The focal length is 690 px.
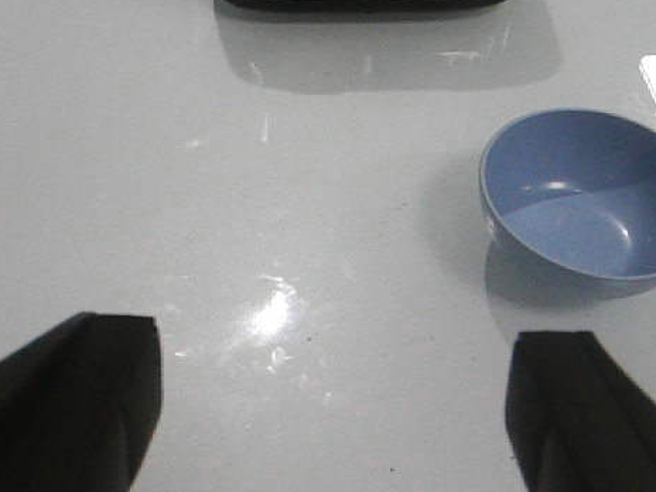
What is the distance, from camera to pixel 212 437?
0.374 metres

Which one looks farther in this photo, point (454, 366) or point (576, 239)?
point (576, 239)

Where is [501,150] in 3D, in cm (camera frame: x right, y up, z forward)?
(11.1, 6.1, 44.1)

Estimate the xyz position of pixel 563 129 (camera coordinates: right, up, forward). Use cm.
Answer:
(15.6, 7.7, 45.4)

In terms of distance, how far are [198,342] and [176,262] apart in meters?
0.061

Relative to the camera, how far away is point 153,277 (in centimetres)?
43.5

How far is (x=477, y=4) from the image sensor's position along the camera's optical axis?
0.592 metres

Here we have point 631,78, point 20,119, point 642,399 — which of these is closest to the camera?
point 642,399

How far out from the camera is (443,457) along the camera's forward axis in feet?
1.206

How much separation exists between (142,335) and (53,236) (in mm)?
380

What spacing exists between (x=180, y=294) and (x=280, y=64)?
23.1 cm

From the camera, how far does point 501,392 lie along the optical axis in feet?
1.278

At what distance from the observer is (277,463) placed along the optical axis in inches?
14.41

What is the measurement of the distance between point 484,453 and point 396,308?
0.318 feet

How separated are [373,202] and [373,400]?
0.144 meters

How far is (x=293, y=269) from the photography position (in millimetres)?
440

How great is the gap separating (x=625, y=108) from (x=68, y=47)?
0.453 meters

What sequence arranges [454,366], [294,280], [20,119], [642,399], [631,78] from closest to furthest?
[642,399] < [454,366] < [294,280] < [20,119] < [631,78]

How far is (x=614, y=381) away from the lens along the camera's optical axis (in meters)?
0.095

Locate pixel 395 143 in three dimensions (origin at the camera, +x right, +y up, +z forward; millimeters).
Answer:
(50, 76, 509)

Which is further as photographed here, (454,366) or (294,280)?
(294,280)

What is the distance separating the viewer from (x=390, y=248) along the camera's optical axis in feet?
1.478

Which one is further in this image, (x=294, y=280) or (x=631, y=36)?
(x=631, y=36)
